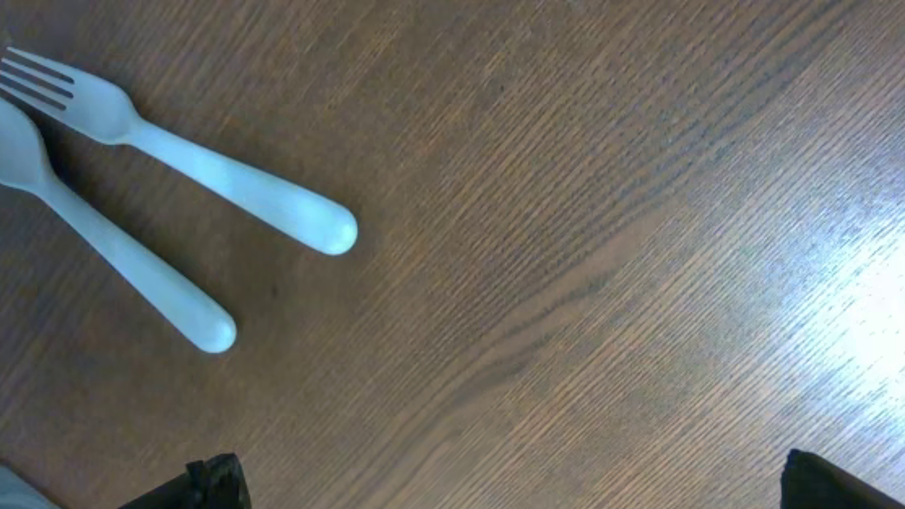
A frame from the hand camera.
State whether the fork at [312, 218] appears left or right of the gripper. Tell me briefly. The answer is left.
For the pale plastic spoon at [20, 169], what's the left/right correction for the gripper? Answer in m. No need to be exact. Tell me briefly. Close to 0.21 m to the left.
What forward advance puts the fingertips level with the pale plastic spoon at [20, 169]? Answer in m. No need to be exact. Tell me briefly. About 0.16 m, forward only.
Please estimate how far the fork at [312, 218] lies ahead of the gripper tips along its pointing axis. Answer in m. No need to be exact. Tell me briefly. Still 0.14 m.
